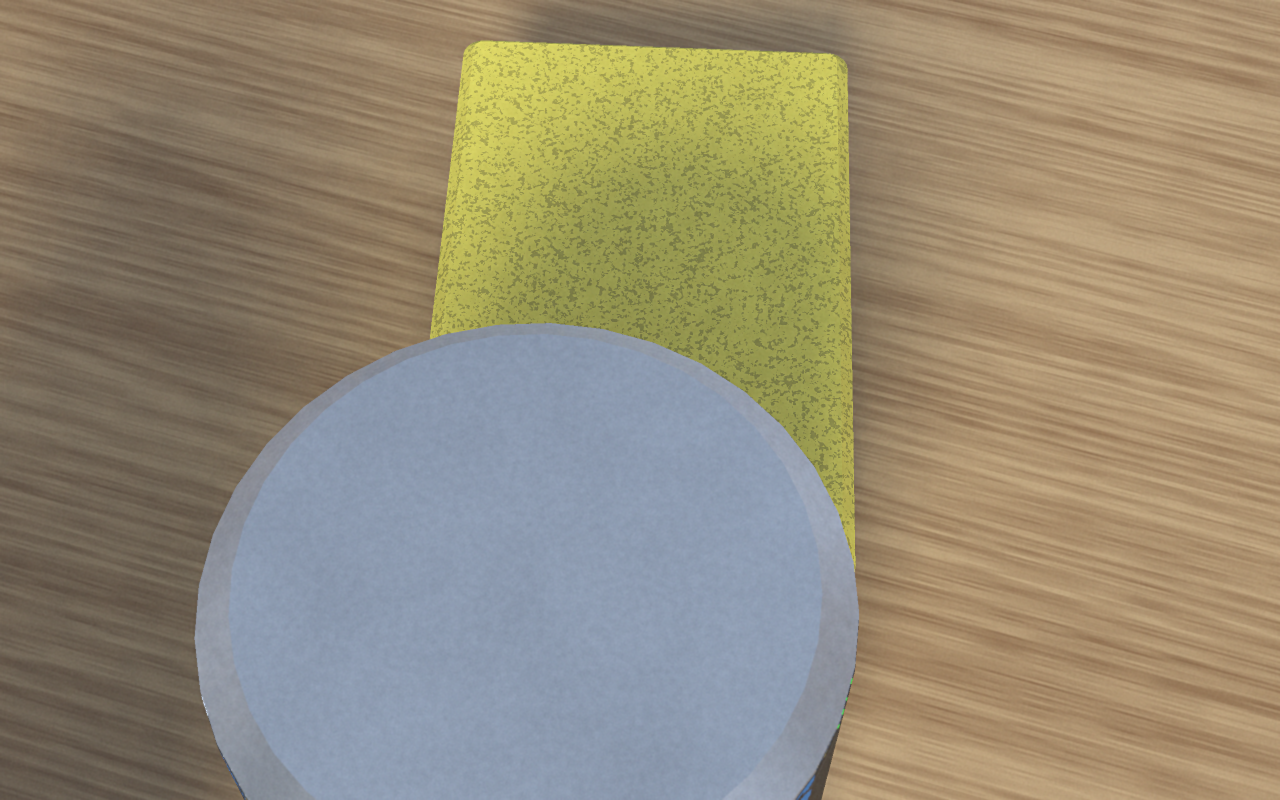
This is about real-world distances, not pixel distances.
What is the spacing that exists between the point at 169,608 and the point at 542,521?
0.147 meters

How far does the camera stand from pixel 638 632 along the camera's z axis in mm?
185

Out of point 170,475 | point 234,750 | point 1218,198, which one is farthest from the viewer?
point 1218,198

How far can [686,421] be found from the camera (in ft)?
0.647

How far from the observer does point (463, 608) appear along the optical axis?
0.186 meters

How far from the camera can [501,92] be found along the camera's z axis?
1.078 ft

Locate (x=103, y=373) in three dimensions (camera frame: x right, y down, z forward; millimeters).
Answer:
(-96, -5, 343)

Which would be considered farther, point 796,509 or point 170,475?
point 170,475

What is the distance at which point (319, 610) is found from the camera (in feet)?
0.610

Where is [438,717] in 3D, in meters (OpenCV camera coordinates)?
(-0.019, 0.030, 0.180)

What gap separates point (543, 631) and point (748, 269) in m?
0.135

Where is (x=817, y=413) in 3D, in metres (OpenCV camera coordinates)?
(0.027, 0.002, 0.296)

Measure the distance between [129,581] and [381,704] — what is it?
0.154 metres

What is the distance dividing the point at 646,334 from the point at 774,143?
0.044 m

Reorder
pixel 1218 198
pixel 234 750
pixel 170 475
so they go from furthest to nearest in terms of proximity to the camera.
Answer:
pixel 1218 198 → pixel 170 475 → pixel 234 750

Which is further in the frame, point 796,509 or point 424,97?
point 424,97

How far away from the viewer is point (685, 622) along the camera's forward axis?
186mm

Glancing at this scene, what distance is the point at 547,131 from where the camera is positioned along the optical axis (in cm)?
32.4

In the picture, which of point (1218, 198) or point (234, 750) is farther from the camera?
point (1218, 198)

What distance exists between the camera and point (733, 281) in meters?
0.309

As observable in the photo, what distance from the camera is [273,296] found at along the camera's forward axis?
35.2cm

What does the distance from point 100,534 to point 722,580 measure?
0.171 metres

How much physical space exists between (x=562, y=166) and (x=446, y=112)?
2.43 inches
